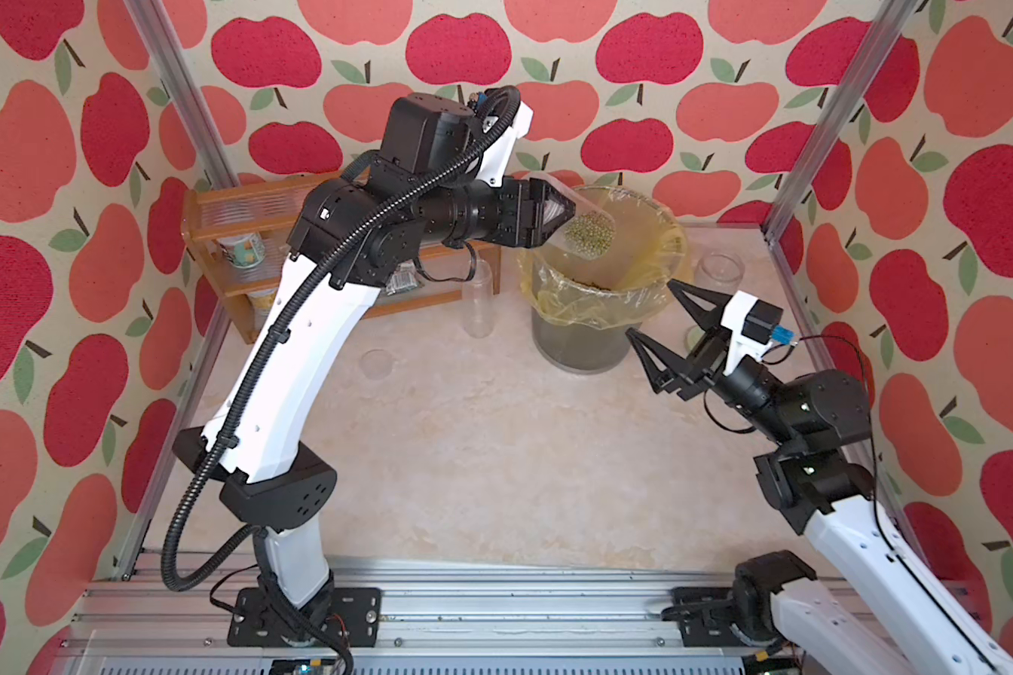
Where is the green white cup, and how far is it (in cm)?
(246, 251), 92.8 cm
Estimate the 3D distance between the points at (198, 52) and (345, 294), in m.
0.782
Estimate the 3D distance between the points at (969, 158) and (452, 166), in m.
0.802
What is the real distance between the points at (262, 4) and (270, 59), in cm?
9.8
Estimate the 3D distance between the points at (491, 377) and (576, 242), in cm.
41.0
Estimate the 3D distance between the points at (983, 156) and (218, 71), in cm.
119.2
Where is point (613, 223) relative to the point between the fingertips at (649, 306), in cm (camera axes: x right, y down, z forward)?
-4.0, -9.9, 1.1
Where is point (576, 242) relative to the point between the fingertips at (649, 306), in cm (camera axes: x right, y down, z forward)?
-8.0, -7.7, 2.2
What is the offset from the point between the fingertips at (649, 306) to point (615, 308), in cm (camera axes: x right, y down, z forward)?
-0.5, 0.9, 14.0
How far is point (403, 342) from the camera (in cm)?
104.7
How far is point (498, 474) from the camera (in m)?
0.886
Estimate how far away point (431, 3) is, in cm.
91.1
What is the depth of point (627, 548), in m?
0.810
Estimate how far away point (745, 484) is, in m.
0.870
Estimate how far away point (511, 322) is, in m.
1.073
